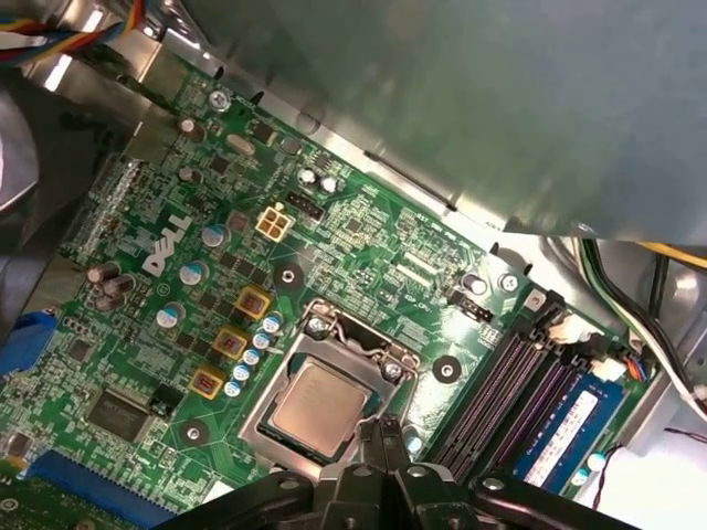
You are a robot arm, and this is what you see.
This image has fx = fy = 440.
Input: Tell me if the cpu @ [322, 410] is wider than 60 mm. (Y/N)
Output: N.
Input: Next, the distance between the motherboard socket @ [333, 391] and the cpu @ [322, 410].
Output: 9 mm.
